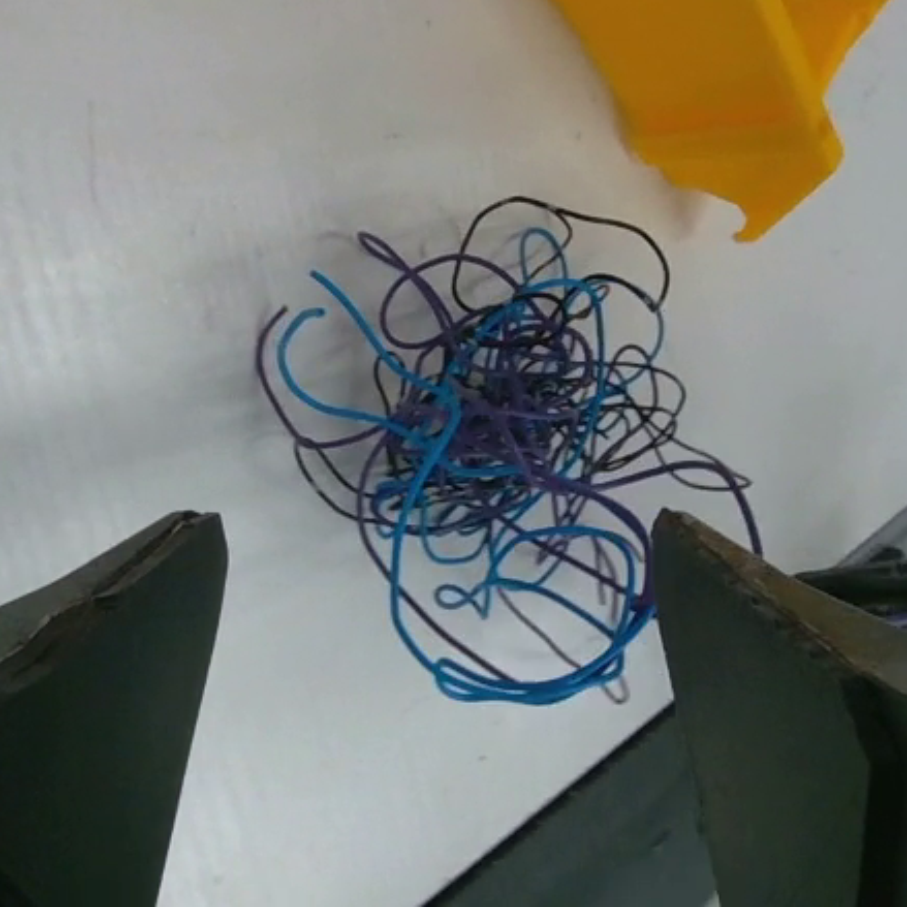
| fingertips → the yellow bin at 720,7 | 203 mm. |
